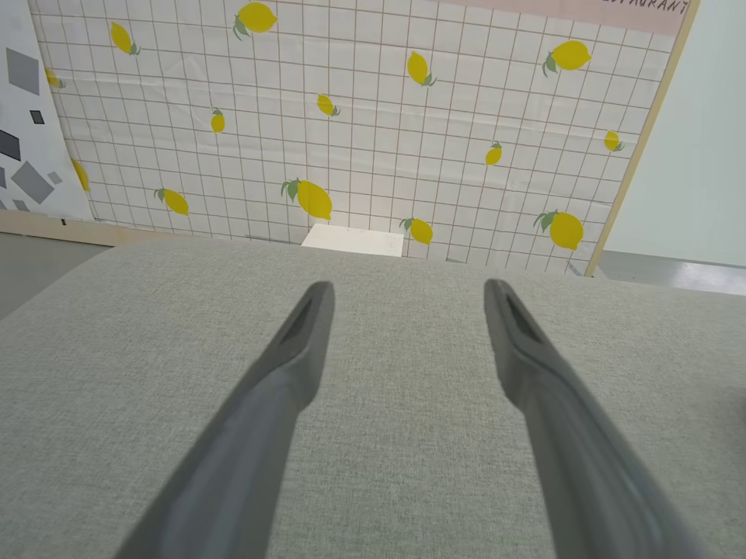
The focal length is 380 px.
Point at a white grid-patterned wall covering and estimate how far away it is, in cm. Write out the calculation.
Pixel: (392, 154)
Edge pixels: (53, 90), (633, 151)
Apparent size = √((633 − 53)² + (151 − 90)²) = 583 px
Real size ≈ 119.9 cm
Distance = focal length × real size / apparent size = 380 × 119.9 / 583 = 78.2 cm
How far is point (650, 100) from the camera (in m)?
0.706
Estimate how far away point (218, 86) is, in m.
0.753
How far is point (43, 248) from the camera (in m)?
0.950
